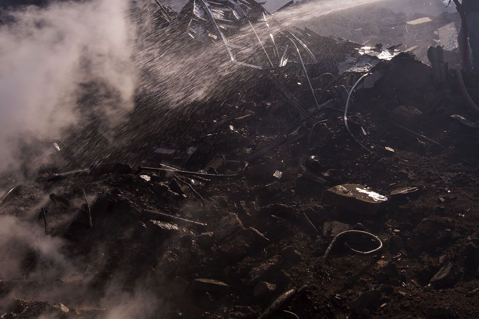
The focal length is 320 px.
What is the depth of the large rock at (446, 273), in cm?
243.6
